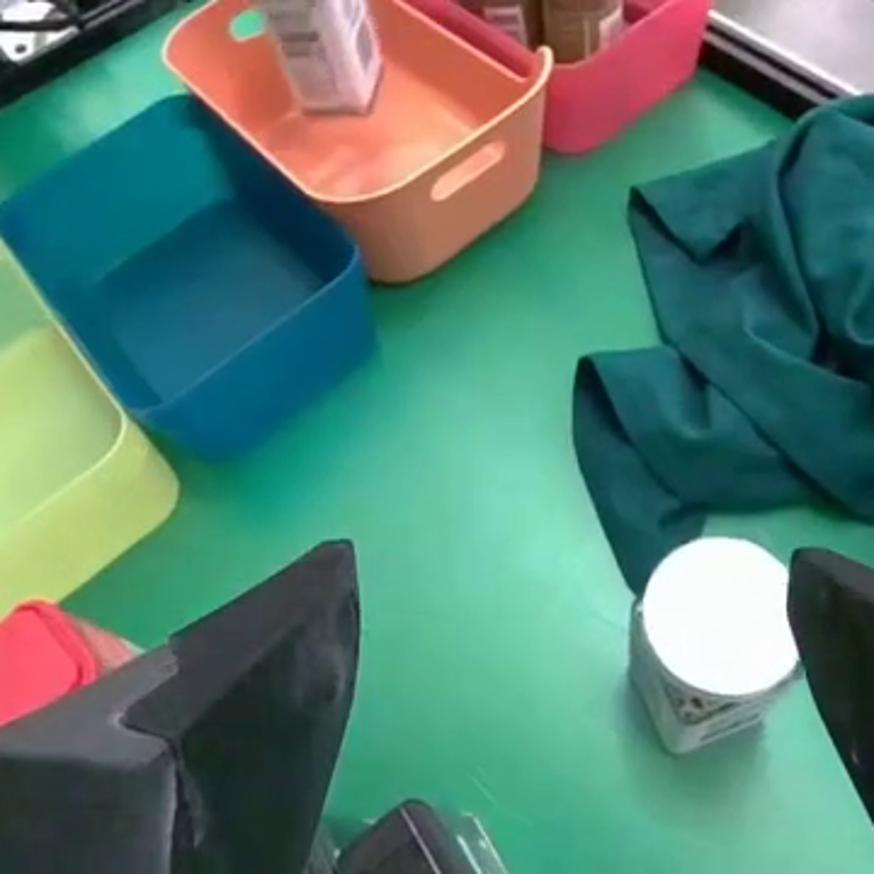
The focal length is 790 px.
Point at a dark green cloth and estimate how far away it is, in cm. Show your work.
Pixel: (812, 319)
Endpoints: (773, 143), (864, 520)
Span in the image = sqrt((864 - 773)^2 + (520 - 143)^2) = 388 px
True span ≈ 17.6 cm
Distance = focal length * true span / span in the image = 790 * 17.6 / 388 = 35.8 cm
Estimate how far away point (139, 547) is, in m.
0.38
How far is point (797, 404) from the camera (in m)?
0.33
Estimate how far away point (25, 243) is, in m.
0.44
